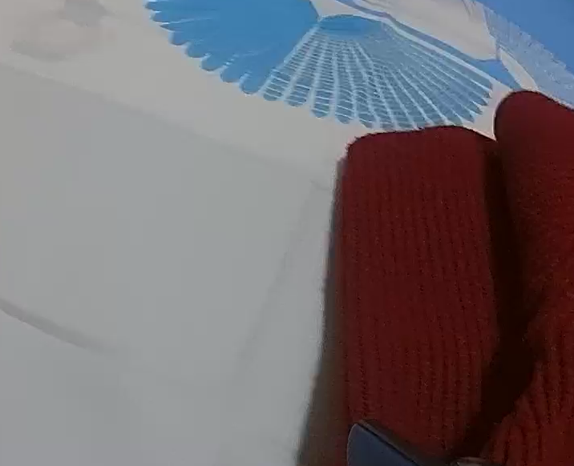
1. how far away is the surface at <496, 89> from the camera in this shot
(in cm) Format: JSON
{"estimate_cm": 44.8}
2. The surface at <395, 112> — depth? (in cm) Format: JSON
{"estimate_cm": 37.8}
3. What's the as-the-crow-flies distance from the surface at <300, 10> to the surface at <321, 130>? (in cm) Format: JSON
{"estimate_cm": 13.7}
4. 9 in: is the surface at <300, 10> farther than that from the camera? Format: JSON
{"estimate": true}
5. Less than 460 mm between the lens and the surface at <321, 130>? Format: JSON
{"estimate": true}
